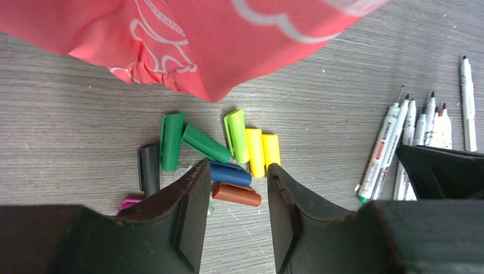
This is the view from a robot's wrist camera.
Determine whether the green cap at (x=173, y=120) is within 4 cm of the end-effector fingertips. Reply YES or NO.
NO
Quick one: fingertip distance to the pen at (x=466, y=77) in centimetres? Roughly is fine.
30 cm
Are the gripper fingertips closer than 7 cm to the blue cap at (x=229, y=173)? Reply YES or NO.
YES
